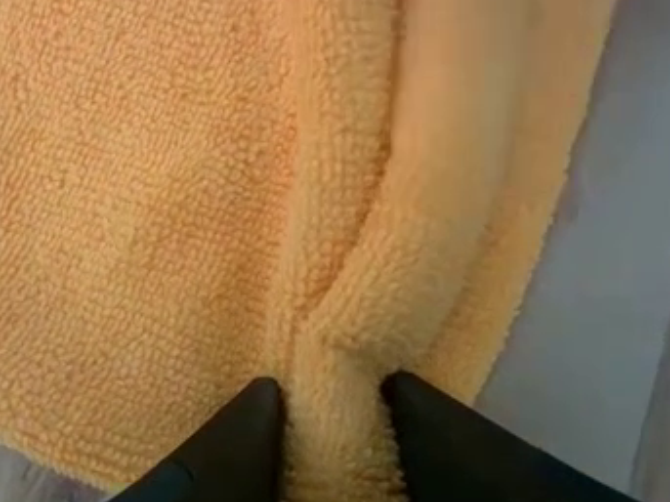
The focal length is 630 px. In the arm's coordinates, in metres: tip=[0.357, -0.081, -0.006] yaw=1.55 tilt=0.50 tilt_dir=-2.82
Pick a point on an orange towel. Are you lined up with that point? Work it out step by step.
Orange towel: pixel (84, 176)
Going straight down, the gripper lands at: (329, 404)
Error right in the picture: about -0.046 m
Error up in the picture: about 0.042 m
Picture right, in the arm's axes = (cos(yaw), sin(yaw)) = (cos(1.55), sin(1.55)) = (0.021, 1.000)
Picture up, in the arm's axes = (-sin(yaw), cos(yaw)) = (-1.000, 0.021)
Move = error right * picture right + error up * picture up = -0.046 * (0.021, 1.000) + 0.042 * (-1.000, 0.021) = (-0.043, -0.045) m
New position = tip + move = (0.357, -0.081) + (-0.043, -0.045) = (0.314, -0.126) m
Distance to move = sqrt((-0.043)^2 + (-0.045)^2) = 0.062 m
Lined up (within 0.02 m)? 0.062 >= 0.02, so no
